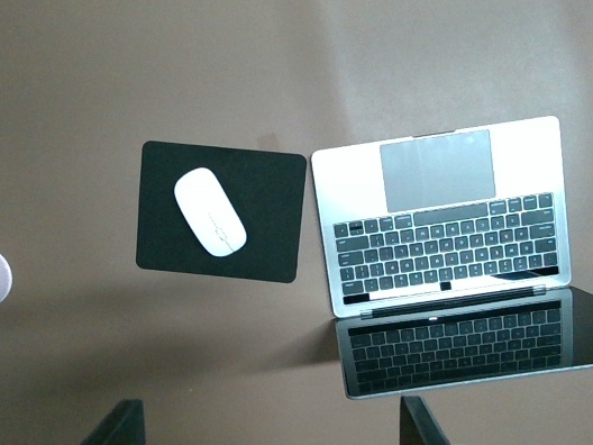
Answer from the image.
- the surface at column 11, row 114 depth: 553 mm.
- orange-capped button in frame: No.
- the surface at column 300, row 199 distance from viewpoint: 546 mm.
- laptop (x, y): column 444, row 209
